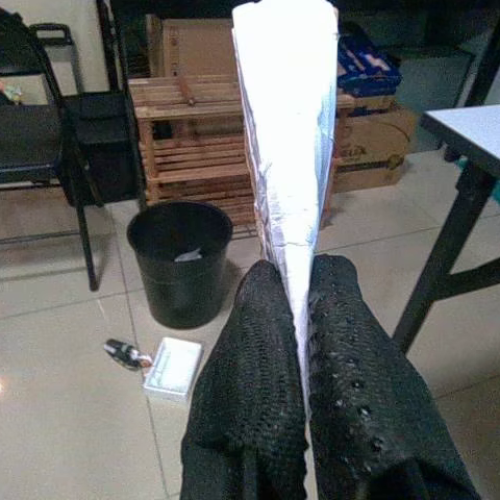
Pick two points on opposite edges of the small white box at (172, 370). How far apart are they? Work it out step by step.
Real size ≈ 13.9 cm
Edge pixels: (163, 397), (182, 341)
Size in the image = √((182 − 163)² + (397 − 341)²) = 59 px
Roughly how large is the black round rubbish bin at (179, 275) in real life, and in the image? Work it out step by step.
Real size ≈ 32.2 cm
Edge pixels: (179, 201), (179, 327)
Size in the image = 327 − 201 = 126 px
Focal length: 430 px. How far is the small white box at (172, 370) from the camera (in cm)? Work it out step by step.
Depth = focal length × real size / size in the image = 430 × 13.9 / 59 = 101.3 cm
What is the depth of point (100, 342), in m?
1.038
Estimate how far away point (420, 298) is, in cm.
63.7
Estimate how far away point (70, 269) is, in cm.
121.5
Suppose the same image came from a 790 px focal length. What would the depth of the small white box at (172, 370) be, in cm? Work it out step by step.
Depth = focal length × real size / size in the image = 790 × 13.9 / 59 = 186.1 cm
